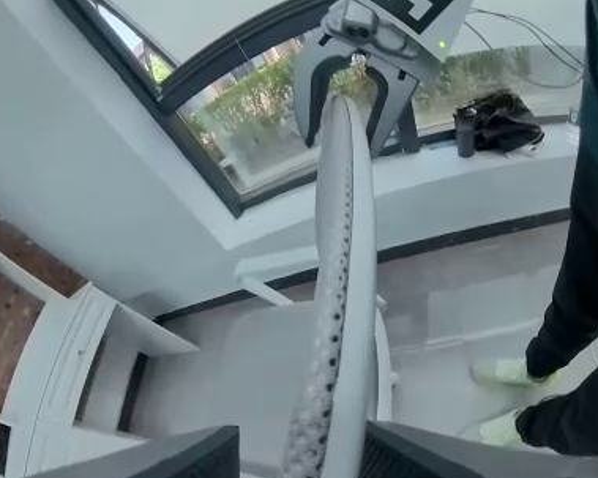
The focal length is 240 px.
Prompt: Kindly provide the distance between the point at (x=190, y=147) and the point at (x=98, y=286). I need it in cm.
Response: 123.3 centimetres

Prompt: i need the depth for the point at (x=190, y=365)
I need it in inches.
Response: 50.7 inches

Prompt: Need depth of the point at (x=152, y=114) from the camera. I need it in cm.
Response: 92.0 centimetres

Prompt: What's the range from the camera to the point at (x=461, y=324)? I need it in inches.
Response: 31.7 inches

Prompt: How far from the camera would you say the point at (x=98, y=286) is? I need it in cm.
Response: 138.9 centimetres

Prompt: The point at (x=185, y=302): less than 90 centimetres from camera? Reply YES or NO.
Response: NO

